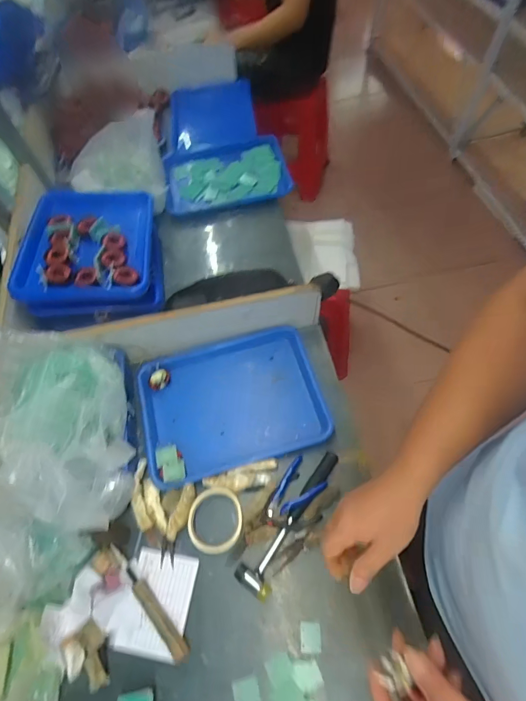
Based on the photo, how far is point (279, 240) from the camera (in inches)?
42.54

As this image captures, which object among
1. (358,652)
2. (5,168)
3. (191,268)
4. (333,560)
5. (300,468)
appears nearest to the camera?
(333,560)

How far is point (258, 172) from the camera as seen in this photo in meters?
1.06

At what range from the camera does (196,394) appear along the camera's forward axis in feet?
2.48

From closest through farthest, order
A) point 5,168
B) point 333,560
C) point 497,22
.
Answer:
1. point 333,560
2. point 5,168
3. point 497,22

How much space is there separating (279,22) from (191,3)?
377 mm

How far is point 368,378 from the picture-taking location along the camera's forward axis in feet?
5.96

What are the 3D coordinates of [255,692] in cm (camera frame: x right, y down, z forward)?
(-1.1, 48.3, 54.1)

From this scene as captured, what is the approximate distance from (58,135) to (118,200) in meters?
0.47

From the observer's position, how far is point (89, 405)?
60.5 cm

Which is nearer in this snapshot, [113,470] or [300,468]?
[113,470]

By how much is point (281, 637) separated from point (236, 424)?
336mm

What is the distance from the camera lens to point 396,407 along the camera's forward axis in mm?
1966

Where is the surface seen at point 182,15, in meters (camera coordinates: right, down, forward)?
(-0.348, -1.438, 1.646)

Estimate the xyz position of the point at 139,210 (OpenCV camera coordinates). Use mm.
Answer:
(-287, -323, 888)

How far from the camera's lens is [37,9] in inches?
65.40

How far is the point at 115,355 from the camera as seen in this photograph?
0.72 meters

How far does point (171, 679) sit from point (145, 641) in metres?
0.07

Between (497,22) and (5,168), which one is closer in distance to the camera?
(5,168)

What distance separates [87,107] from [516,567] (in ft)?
4.71

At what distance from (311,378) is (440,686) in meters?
0.48

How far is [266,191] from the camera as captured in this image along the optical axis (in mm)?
1038

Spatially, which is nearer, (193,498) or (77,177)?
(193,498)
